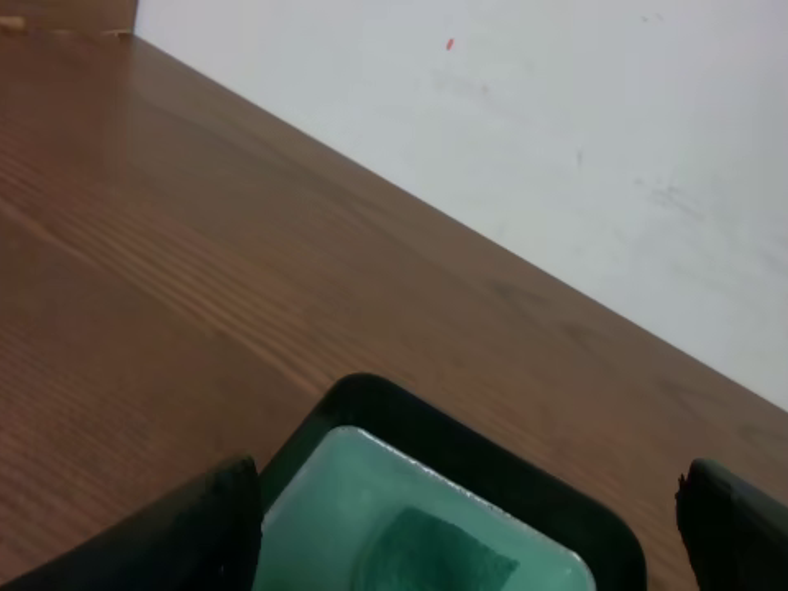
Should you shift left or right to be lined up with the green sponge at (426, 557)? From what I can see, left.
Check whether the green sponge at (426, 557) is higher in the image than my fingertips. No.
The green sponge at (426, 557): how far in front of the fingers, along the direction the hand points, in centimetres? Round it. Roughly 9 cm.
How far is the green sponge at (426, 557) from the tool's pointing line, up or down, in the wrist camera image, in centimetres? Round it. A correction of 13 cm down.
